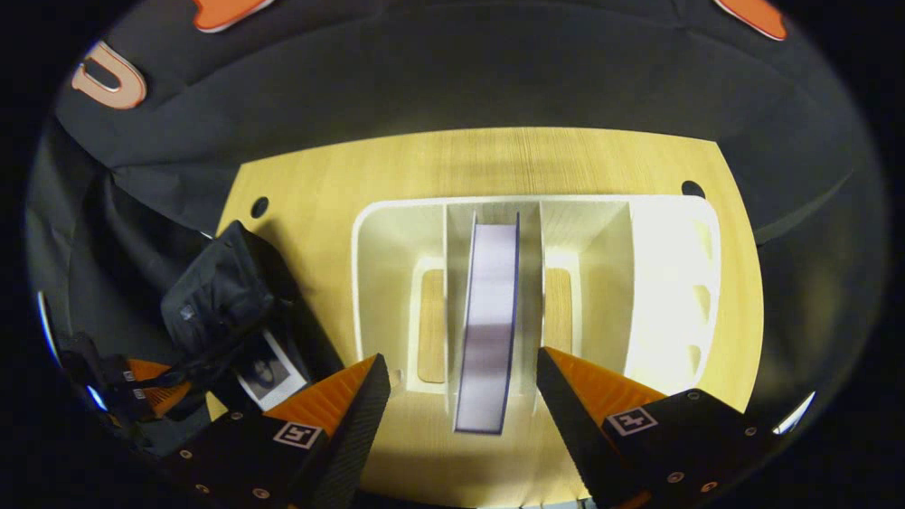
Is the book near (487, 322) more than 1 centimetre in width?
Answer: Yes.
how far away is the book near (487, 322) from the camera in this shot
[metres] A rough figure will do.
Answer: 0.16
